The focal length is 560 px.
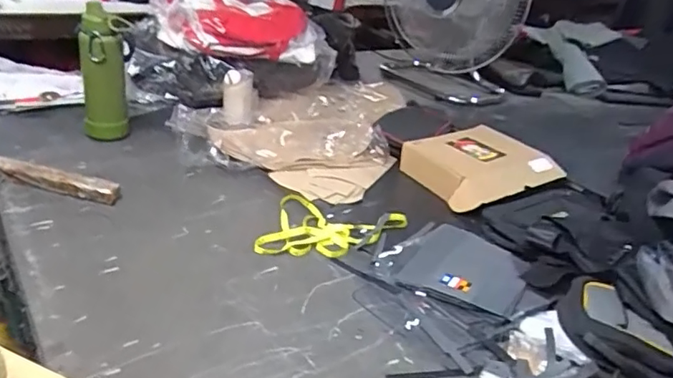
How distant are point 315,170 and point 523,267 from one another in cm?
52.9

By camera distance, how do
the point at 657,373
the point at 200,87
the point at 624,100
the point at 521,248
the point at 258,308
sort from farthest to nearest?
the point at 624,100 → the point at 200,87 → the point at 521,248 → the point at 258,308 → the point at 657,373

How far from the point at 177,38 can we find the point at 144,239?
0.872m

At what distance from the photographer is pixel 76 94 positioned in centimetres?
160.3

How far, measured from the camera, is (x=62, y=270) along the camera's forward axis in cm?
87.2

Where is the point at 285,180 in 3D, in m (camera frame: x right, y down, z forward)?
(-0.118, -0.021, 1.285)

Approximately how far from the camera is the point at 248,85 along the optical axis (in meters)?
1.544

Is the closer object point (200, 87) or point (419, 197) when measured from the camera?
point (419, 197)

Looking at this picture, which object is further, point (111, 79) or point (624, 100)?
point (624, 100)

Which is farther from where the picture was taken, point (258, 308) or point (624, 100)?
point (624, 100)

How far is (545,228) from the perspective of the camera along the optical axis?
1.045m

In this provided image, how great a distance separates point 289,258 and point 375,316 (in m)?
0.197

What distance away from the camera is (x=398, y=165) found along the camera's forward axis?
1.364 metres

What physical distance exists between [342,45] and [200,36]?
56.2 cm

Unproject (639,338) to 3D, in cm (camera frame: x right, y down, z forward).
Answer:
(38.9, 19.1, 71.5)

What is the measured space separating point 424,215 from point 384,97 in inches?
28.40

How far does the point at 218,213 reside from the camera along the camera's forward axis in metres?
1.077

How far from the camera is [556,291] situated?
893 mm

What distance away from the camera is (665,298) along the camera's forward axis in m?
0.751

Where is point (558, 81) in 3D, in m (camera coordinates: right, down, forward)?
(0.871, -0.422, 2.186)

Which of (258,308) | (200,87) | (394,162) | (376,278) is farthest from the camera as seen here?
(200,87)

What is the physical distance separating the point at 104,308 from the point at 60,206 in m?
0.350

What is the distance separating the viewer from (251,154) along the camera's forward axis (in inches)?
54.43
